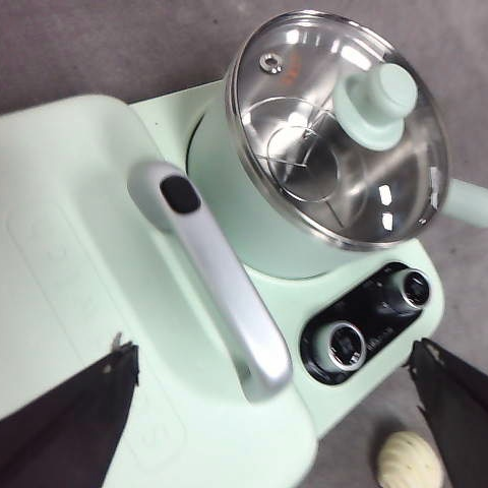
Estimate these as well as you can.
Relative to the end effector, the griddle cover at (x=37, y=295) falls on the left.
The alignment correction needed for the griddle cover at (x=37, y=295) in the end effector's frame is 0.121 m to the left and 0.034 m down.
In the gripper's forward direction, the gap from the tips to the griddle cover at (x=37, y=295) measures 0.104 m.
